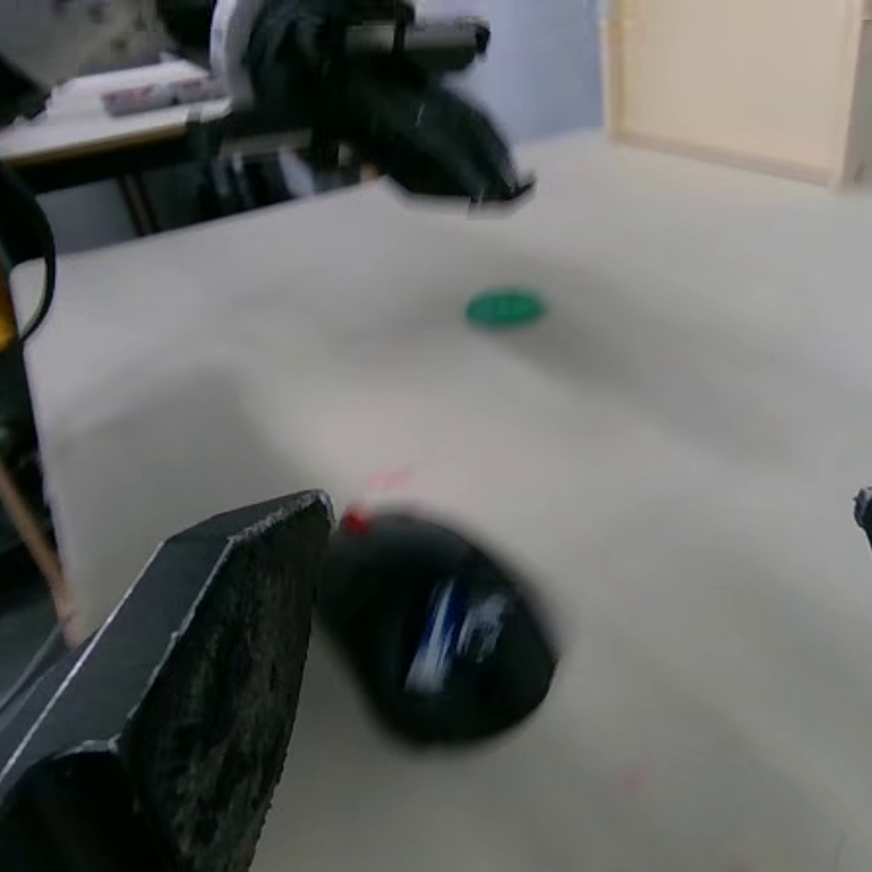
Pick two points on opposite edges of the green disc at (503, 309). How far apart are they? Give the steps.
True span: about 5.0 cm
Edges: (465, 309), (546, 309)
Span in pixels = 546 - 465 = 81 px
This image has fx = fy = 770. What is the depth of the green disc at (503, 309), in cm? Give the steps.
Depth = focal length * true span / span in pixels = 770 * 5.0 / 81 = 47.5 cm
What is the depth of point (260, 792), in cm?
7.6
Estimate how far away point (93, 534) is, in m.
0.328
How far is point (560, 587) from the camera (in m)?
0.271
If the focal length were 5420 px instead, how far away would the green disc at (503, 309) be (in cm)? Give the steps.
Depth = focal length * true span / span in pixels = 5420 * 5.0 / 81 = 334.6 cm
